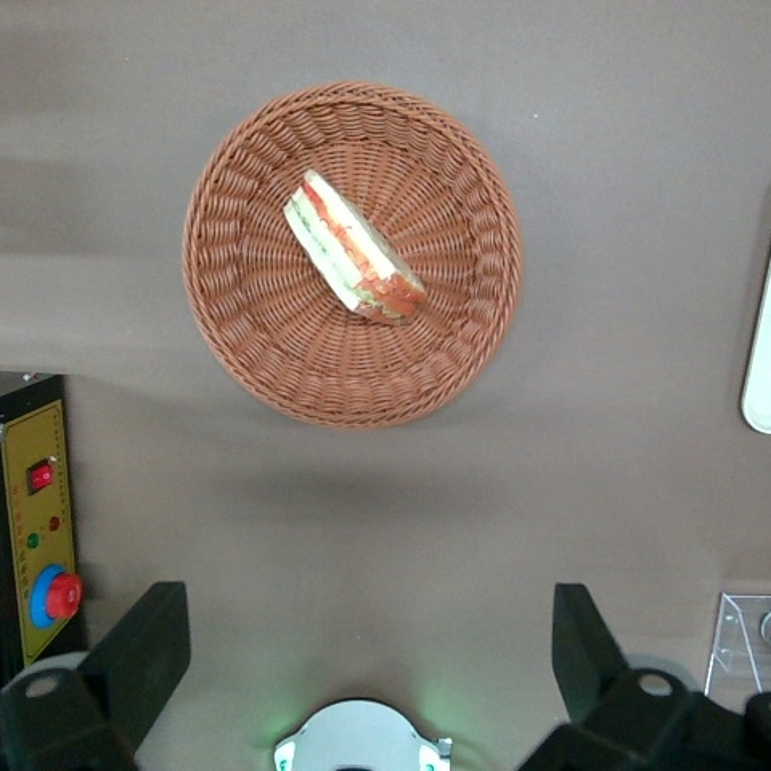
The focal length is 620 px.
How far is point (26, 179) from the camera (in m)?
0.566
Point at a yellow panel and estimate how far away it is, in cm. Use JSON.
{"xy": [16, 529], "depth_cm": 52.9}
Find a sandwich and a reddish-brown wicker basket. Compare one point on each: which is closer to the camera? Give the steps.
Sandwich: pixel (354, 251), depth: about 48.4 cm
Reddish-brown wicker basket: pixel (241, 305), depth: about 57.9 cm
Comparison: 48.4 < 57.9
Answer: sandwich
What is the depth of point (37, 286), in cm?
58.8
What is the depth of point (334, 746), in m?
0.643
